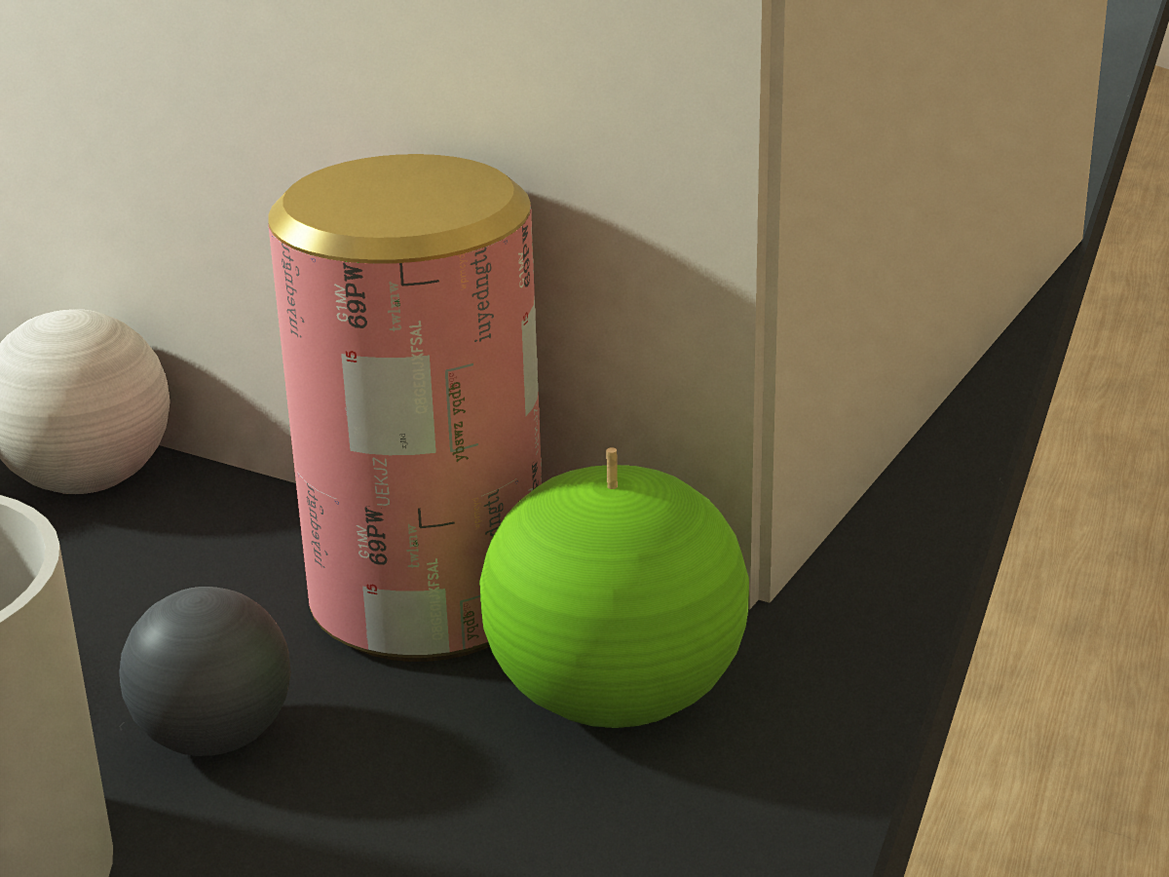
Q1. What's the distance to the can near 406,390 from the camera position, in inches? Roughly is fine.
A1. 19 in.

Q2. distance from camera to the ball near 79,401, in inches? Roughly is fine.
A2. 22 in.

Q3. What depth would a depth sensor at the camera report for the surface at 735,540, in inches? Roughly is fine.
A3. 19 in.

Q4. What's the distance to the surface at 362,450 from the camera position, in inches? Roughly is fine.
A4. 19 in.

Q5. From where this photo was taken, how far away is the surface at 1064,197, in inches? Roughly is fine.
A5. 29 in.

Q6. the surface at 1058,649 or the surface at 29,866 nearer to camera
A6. The surface at 29,866.

